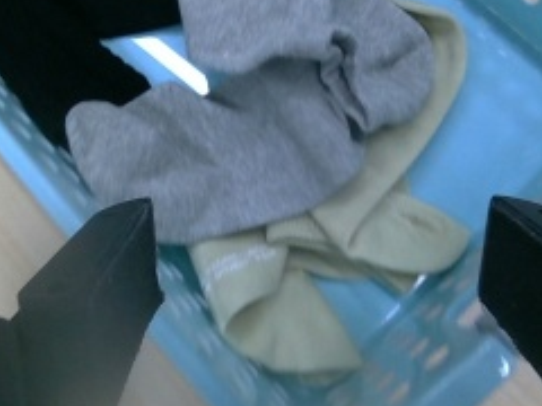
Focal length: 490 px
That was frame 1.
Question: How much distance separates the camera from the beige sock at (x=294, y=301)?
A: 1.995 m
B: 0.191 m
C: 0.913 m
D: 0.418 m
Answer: B

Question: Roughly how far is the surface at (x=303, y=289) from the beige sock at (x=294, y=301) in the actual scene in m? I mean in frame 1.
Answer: 0.007 m

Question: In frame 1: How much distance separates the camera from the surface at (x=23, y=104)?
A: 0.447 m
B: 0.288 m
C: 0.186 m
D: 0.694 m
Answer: C

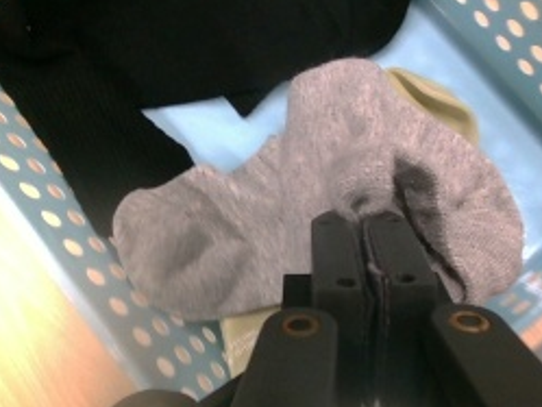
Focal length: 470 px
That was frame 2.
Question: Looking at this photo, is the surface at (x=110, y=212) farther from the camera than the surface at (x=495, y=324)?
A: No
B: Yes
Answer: B

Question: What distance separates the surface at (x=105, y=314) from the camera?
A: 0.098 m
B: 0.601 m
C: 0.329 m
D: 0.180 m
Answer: D

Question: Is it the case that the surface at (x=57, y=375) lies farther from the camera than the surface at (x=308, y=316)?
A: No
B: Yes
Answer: B

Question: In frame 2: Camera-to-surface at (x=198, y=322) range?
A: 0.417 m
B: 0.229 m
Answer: B

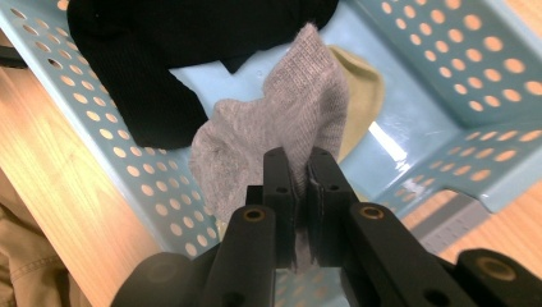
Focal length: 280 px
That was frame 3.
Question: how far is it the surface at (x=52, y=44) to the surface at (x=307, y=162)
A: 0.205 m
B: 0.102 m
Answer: A

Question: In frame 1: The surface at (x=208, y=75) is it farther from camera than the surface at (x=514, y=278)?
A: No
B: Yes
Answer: B

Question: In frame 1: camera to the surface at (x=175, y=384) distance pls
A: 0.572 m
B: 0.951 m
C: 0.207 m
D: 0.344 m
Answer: C

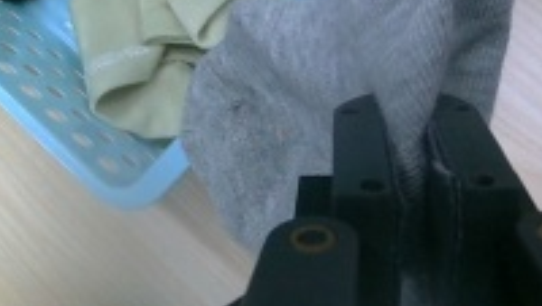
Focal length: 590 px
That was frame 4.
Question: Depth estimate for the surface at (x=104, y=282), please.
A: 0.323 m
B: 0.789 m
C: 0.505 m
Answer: A

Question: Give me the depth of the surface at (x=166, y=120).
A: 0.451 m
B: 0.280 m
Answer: B

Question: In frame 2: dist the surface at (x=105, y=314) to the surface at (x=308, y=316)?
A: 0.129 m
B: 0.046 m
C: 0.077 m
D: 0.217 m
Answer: A

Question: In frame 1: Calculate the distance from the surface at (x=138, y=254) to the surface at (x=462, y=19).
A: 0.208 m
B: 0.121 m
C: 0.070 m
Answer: A

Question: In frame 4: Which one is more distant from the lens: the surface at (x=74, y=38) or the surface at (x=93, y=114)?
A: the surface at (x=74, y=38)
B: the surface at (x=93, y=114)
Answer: A

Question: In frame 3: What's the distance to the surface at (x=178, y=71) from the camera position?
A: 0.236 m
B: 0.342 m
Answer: A

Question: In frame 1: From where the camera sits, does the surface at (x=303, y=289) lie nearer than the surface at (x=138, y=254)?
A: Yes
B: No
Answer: B

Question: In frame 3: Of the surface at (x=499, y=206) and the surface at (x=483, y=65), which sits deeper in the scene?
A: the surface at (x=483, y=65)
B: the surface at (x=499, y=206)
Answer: A

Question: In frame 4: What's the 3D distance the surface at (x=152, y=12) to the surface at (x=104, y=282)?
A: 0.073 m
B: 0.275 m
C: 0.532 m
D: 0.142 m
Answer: D

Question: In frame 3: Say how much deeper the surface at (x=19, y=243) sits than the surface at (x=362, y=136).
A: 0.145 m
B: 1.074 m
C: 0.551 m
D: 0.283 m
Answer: A

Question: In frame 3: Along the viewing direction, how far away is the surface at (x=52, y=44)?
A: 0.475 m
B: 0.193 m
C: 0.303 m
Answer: B

